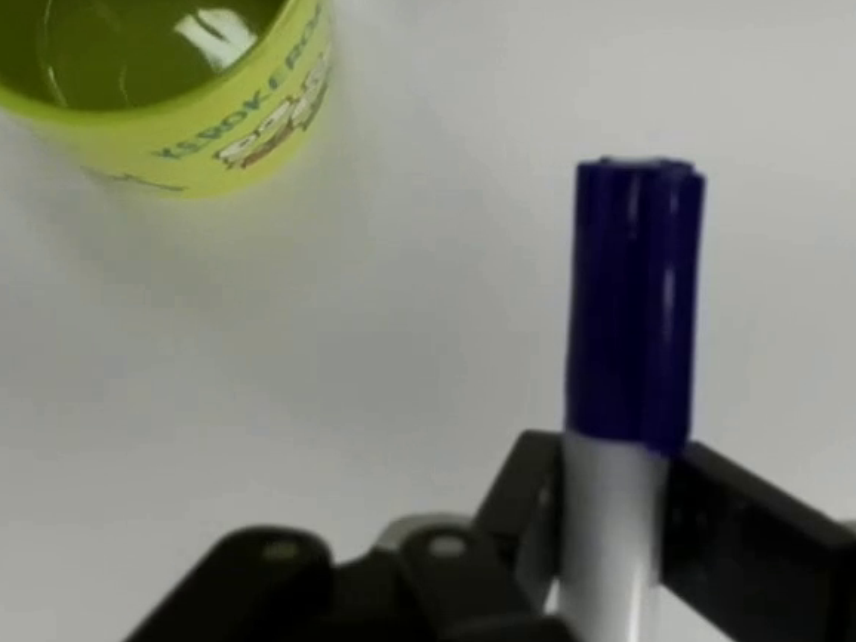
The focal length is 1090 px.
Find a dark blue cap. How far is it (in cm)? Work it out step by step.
Position in the image: (639, 194)
Edge pixels: (625, 440), (641, 160)
Span in the image = √((641 − 625)² + (440 − 160)²) = 280 px
Actual span ≈ 3.9 cm
Depth = focal length × actual span ÷ span in the image = 1090 × 3.9 ÷ 280 = 15.2 cm
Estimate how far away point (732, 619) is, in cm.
13.2
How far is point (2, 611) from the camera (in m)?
0.299
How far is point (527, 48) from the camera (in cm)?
30.2
